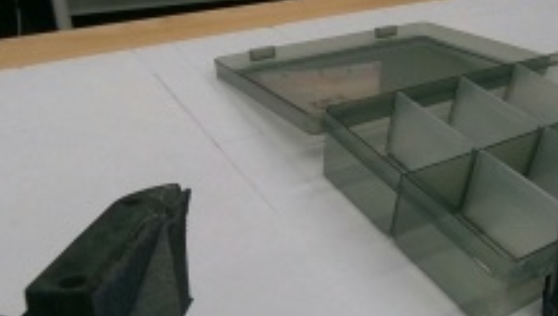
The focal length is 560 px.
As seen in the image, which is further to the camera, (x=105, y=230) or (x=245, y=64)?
(x=245, y=64)

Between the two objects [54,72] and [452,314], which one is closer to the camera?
[452,314]

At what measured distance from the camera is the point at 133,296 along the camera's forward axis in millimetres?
77

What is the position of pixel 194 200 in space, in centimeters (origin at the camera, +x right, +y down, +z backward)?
(-4.3, 2.2, -28.8)

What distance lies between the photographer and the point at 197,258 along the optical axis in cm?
25.3

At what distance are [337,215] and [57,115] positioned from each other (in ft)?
0.62

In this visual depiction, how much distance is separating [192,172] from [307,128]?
0.07 metres

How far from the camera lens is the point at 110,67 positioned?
414 millimetres

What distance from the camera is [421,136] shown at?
0.974ft

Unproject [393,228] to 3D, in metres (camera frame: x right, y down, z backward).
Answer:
(0.055, 0.034, -0.260)

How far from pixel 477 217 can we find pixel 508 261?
0.07 meters

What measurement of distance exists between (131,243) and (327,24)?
0.45 metres

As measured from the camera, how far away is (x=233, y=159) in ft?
1.05

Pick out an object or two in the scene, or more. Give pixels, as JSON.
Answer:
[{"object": "box", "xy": [526, 161]}]

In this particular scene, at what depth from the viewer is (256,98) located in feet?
1.21

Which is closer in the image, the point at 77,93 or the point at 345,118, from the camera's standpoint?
the point at 345,118

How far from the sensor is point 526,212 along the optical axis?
247 mm

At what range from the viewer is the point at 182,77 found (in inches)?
15.85
